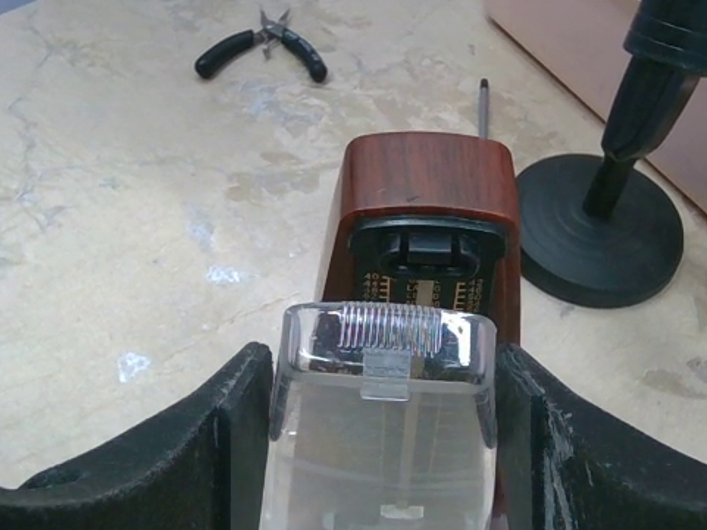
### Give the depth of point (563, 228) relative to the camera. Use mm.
358 millimetres

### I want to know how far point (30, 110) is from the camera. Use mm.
451 millimetres

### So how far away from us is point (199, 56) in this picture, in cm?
46.8 centimetres

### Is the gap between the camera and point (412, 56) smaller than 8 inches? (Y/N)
N

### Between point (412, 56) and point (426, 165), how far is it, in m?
0.372 metres

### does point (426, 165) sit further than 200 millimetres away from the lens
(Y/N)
N

